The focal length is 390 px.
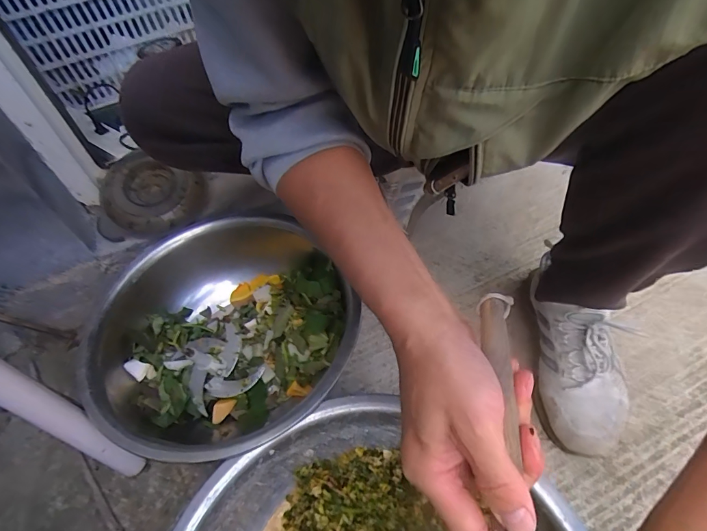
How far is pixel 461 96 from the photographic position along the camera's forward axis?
0.22 m

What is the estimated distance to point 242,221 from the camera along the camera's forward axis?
24.22 inches

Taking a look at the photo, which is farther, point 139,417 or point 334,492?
point 139,417

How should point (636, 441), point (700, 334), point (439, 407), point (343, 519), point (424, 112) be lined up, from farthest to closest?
point (700, 334), point (636, 441), point (343, 519), point (424, 112), point (439, 407)

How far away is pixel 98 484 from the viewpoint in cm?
50.1

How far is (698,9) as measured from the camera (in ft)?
0.51

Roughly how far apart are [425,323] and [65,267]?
2.059 feet

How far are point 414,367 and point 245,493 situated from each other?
11.81 inches

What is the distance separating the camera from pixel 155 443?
0.43m

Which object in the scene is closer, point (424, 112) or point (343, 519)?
point (424, 112)

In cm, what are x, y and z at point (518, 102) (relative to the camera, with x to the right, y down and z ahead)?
(9.2, -9.1, 22.1)

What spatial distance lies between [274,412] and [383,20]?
489mm

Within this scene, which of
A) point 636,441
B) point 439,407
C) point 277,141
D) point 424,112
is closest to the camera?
point 439,407

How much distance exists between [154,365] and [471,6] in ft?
1.82

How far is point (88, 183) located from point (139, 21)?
16.27 inches

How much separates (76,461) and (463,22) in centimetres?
65.0

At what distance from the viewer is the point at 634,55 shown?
175mm

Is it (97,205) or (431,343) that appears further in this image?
(97,205)

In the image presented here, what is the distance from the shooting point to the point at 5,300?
61.5cm

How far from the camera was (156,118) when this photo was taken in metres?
0.43

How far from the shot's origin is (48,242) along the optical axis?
1.939 ft

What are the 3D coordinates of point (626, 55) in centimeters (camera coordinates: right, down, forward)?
(12.2, -9.4, 17.6)

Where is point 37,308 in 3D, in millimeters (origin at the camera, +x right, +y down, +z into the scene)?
(-495, 68, 619)
